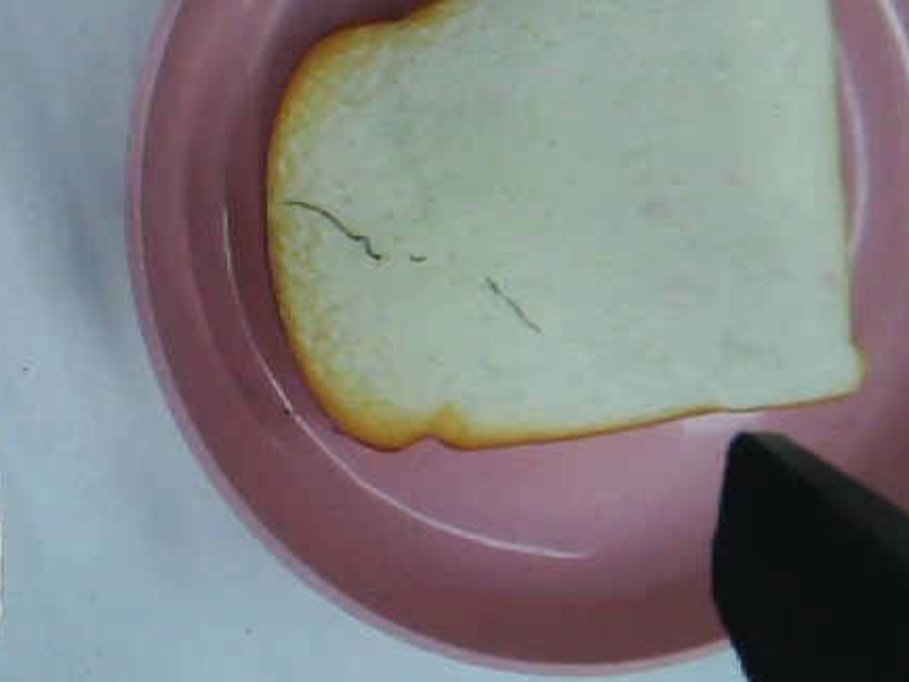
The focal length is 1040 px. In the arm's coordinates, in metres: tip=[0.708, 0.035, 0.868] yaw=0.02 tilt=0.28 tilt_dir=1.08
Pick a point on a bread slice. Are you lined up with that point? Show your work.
Bread slice: pixel (558, 207)
Where the gripper would land: (277, 323)
Offset right in the image ≈ 0.061 m
Offset up in the image ≈ 0.026 m
Image right, in the arm's axes = (cos(yaw), sin(yaw)) = (cos(0.02), sin(0.02)) = (1.000, 0.020)
Image up, in the arm's axes = (-sin(yaw), cos(yaw)) = (-0.020, 1.000)
Move = offset right × image right + offset up × image up = 0.061 × (1.000, 0.020) + 0.026 × (-0.020, 1.000) = (0.060, 0.027) m
Target = tip + move = (0.708, 0.035) + (0.060, 0.027) = (0.768, 0.062) m
Length of the move = √(0.060² + 0.027²) = 0.066 m
Lined up (within 0.02 m)? 0.066 ≥ 0.02, so no
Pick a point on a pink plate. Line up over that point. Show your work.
Pink plate: pixel (558, 558)
Where the gripper would land: (277, 323)
Offset right in the image ≈ 0.071 m
Offset up in the image ≈ -0.062 m
Image right, in the arm's axes = (cos(yaw), sin(yaw)) = (cos(0.02), sin(0.02)) = (1.000, 0.020)
Image up, in the arm's axes = (-sin(yaw), cos(yaw)) = (-0.020, 1.000)
Move = offset right × image right + offset up × image up = 0.071 × (1.000, 0.020) + (-0.062) × (-0.020, 1.000) = (0.072, -0.061) m
Target = tip + move = (0.708, 0.035) + (0.072, -0.061) = (0.780, -0.026) m
Length of the move = √(0.072² + (-0.061)²) = 0.094 m
Lined up to begin with (within 0.02 m)? 0.094 ≥ 0.02, so no
